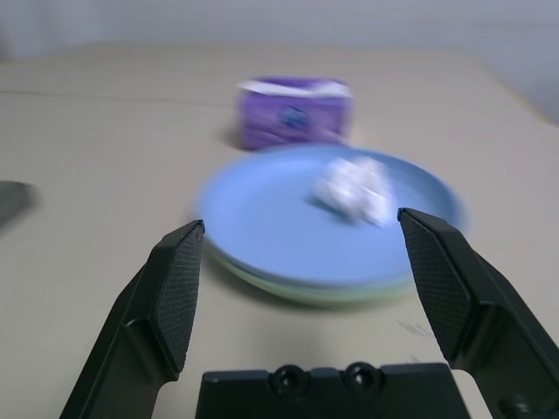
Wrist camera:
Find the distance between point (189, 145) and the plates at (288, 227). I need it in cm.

Just about 20.3 centimeters.

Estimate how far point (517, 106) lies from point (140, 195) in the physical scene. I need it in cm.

I get 55.3 centimeters.

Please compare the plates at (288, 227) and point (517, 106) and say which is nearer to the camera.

It looks like the plates at (288, 227) is nearer.

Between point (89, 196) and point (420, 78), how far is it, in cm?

roughly 60.1 centimeters

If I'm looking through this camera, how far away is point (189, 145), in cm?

Approximately 41.7 centimeters.

